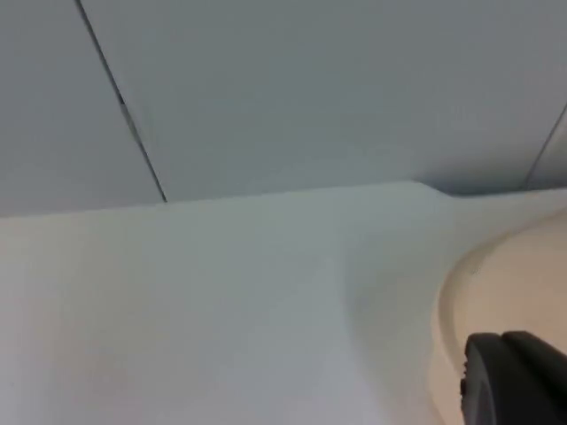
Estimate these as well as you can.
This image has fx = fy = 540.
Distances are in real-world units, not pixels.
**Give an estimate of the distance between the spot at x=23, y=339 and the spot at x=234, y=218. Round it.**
23 cm

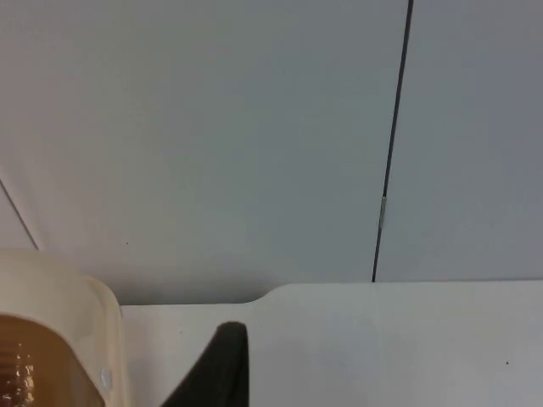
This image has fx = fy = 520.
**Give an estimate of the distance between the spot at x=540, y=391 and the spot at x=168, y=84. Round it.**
48 cm

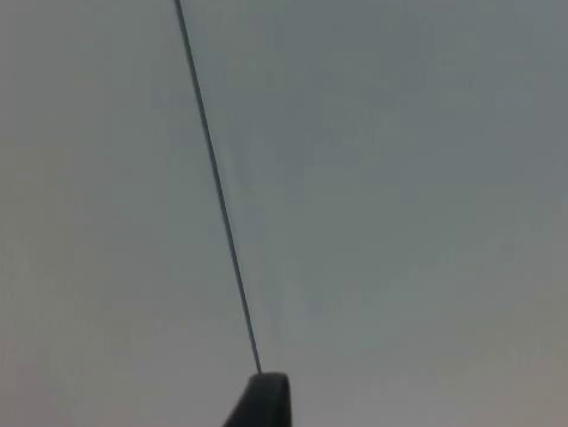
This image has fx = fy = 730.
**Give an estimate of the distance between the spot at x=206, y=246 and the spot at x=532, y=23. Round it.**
29 cm

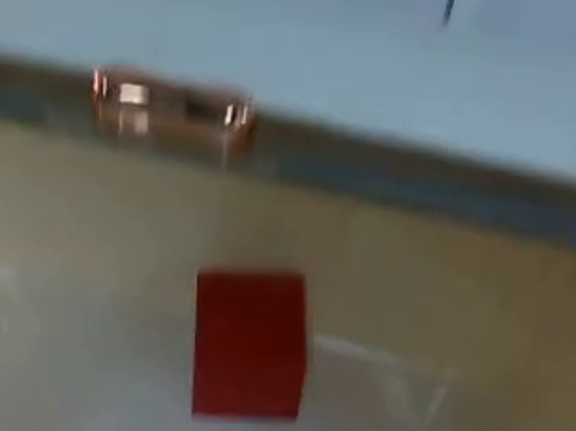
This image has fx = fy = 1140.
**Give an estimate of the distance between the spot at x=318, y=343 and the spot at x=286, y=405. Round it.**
4 cm

